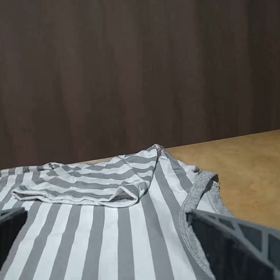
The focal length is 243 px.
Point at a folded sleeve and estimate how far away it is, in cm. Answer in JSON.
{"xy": [91, 183], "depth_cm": 37.4}
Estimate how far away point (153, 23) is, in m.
0.878
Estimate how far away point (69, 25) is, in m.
0.890
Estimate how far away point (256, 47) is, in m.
0.889
